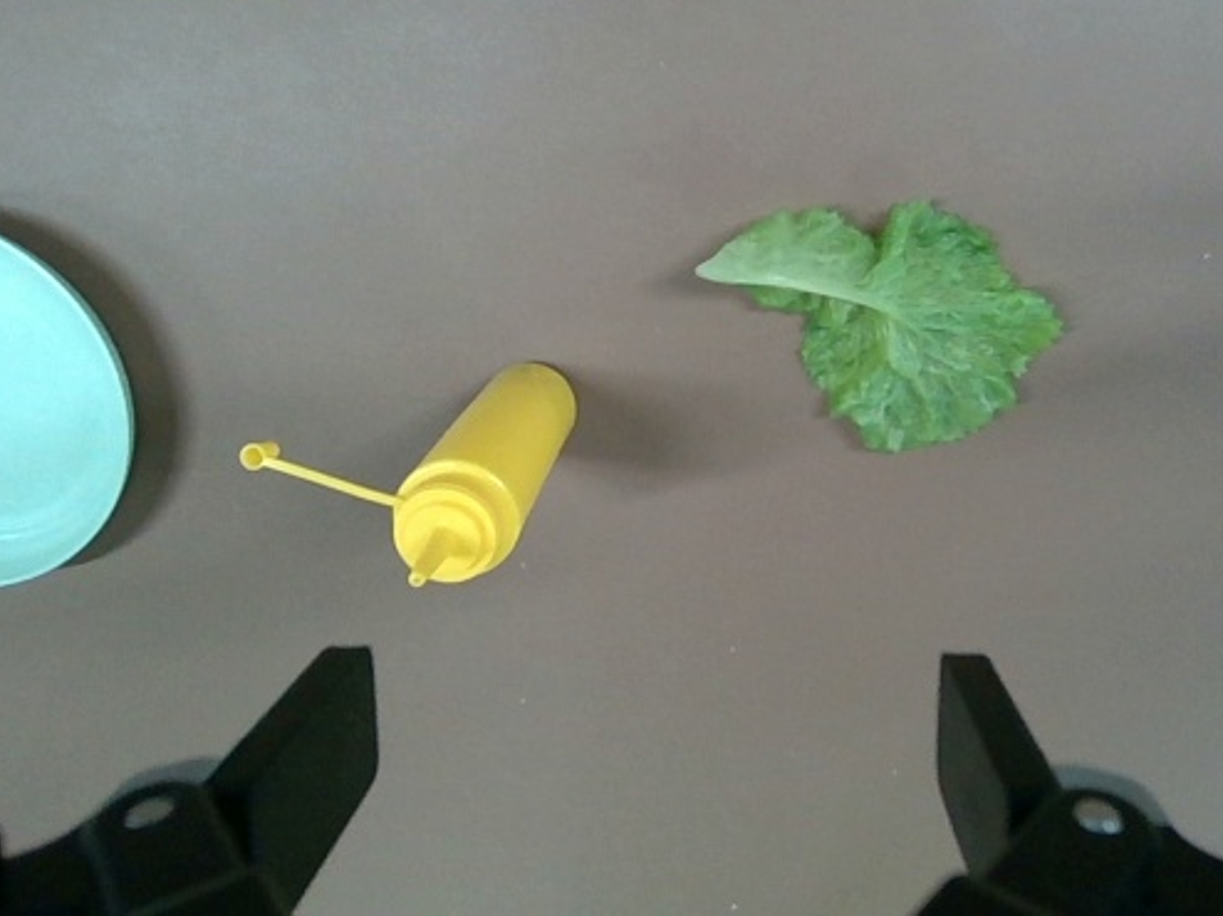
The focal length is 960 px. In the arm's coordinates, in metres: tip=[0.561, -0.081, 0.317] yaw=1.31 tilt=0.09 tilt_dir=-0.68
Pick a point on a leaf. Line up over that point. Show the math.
Leaf: pixel (924, 332)
Spot straight below the gripper: (725, 317)
Error right in the picture ≈ 0.095 m
Error up in the picture ≈ -0.005 m
Picture right, in the arm's axes = (cos(yaw), sin(yaw)) = (cos(1.31), sin(1.31)) = (0.258, 0.966)
Picture up, in the arm's axes = (-sin(yaw), cos(yaw)) = (-0.966, 0.258)
Move = error right × picture right + error up × picture up = 0.095 × (0.258, 0.966) + (-0.005) × (-0.966, 0.258) = (0.029, 0.090) m
New position = tip + move = (0.561, -0.081) + (0.029, 0.090) = (0.590, 0.009) m
Distance to move = √(0.029² + 0.090²) = 0.095 m
Lined up already (within 0.02 m)? 0.095 ≥ 0.02, so no
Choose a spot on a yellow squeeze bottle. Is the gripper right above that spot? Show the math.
Yellow squeeze bottle: pixel (461, 506)
Spot straight below the gripper: (725, 317)
Error right in the picture ≈ -0.092 m
Error up in the picture ≈ -0.041 m
Picture right, in the arm's axes = (cos(yaw), sin(yaw)) = (cos(1.31), sin(1.31)) = (0.258, 0.966)
Picture up, in the arm's axes = (-sin(yaw), cos(yaw)) = (-0.966, 0.258)
Move = error right × picture right + error up × picture up = -0.092 × (0.258, 0.966) + (-0.041) × (-0.966, 0.258) = (0.016, -0.099) m
New position = tip + move = (0.561, -0.081) + (0.016, -0.099) = (0.577, -0.180) m
Distance to move = √(0.016² + (-0.099)²) = 0.100 m
Lined up (within 0.02 m)? 0.100 ≥ 0.02, so no
